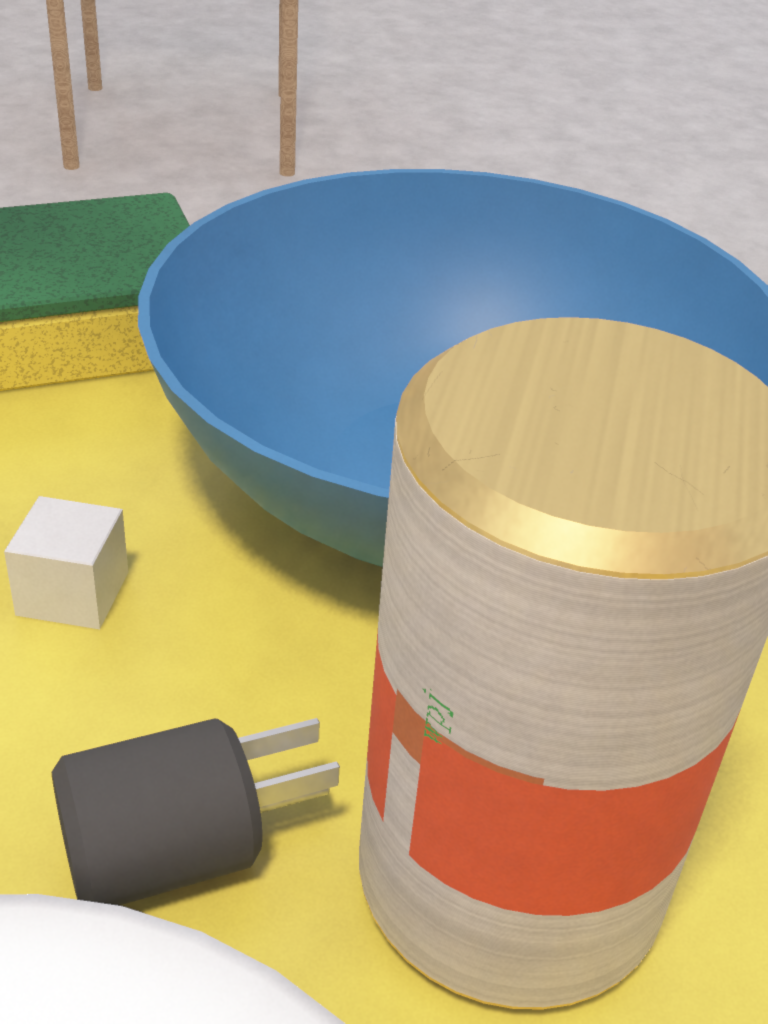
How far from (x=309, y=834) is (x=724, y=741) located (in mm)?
103

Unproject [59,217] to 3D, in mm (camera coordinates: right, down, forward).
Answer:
(-113, -103, 426)

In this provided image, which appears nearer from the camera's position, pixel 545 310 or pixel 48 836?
pixel 48 836

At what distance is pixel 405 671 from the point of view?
0.664ft

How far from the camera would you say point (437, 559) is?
0.596 ft

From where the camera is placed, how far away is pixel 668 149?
239.5 cm

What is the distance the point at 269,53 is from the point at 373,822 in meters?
2.672

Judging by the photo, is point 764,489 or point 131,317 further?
point 131,317

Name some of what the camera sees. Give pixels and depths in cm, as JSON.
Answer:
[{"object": "block", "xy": [67, 562], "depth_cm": 30.2}, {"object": "plug", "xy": [174, 806], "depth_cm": 24.1}]

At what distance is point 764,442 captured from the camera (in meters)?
0.185

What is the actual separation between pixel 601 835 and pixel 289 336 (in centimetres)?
23.0

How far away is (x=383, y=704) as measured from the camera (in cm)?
21.7

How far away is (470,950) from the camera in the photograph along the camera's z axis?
22.9cm

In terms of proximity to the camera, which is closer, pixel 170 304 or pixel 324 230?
pixel 170 304

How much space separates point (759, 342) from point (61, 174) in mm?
1974

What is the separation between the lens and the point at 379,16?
2.925m

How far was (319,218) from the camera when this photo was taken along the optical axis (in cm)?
39.9

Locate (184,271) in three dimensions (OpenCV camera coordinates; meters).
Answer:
(-0.058, -0.071, 0.358)
